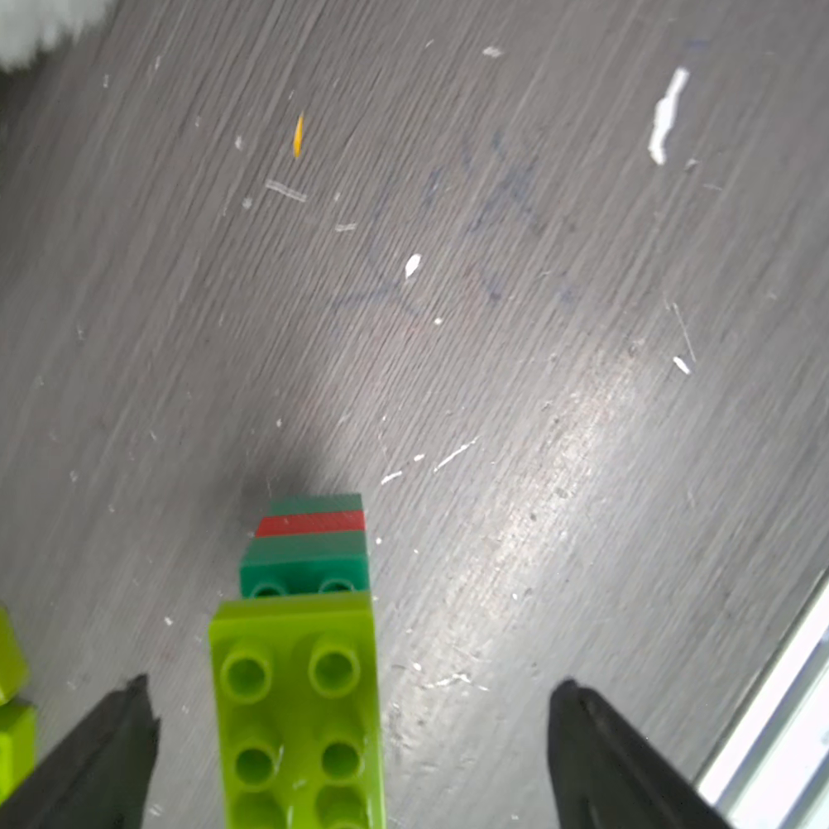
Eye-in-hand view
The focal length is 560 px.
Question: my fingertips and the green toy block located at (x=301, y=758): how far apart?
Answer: 0.6 in

